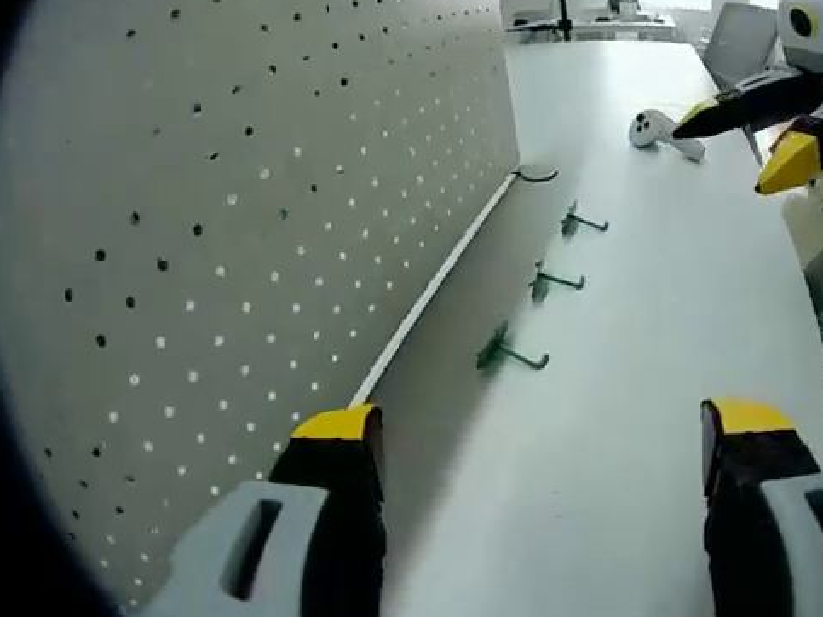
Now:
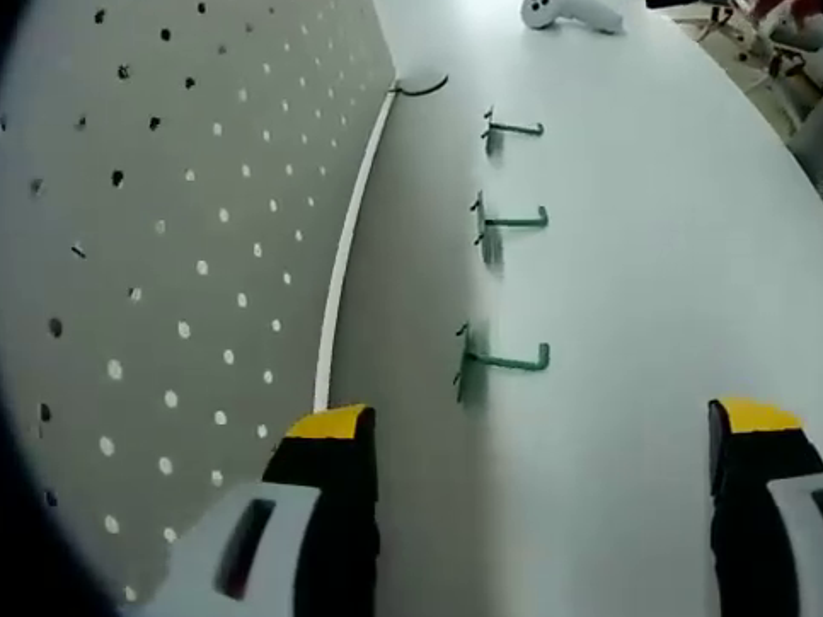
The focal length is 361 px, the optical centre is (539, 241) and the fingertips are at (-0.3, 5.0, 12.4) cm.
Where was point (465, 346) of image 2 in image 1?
[495, 337]
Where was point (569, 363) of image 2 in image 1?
[565, 370]
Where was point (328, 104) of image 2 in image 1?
[444, 159]
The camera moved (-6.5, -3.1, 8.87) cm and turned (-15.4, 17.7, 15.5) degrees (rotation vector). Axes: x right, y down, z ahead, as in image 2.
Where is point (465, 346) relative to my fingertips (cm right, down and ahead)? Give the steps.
Match in image 1: (495, 337)
Lens distortion: small
Corrected for the turn = (495, 337) rotated by (15.4, -17.7, -15.5) degrees = (395, 266)
Parallax in y = 266 - 346 = -80 px
Pixels from centre = 266 - 241 = 25 px
Depth = (focal length * move down - pixels from centre * move ahead) / parallax = (361 * (-3.1) - 25 * 8.87) / (-80) = (-1119.1 - 221.75) / (-80) = -1340.85 / (-80) = 16.8 cm
Right of the camera: about -3.6 cm
Down from the camera: about 5.1 cm
From the fingertips = (right, down, depth) - fingertips = (-3.6, 5.1, 16.8) - (-0.3, 5.0, 12.4) = (-3.3, 0.1, 4.4) cm
If I closed now, would that point be between the fingertips? no
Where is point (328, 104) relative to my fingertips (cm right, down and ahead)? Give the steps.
Match in image 1: (444, 159)
Lens distortion: too large to triangulate
Depth: about 19.9 cm
Right of the camera: about -14.2 cm
Down from the camera: about -9.1 cm
From the fingertips = (right, down, depth) - fingertips = (-14.2, -9.1, 19.9) - (-0.3, 5.0, 12.4) = (-13.9, -14.1, 7.5) cm
If I closed now, would that point be between the fingertips? no
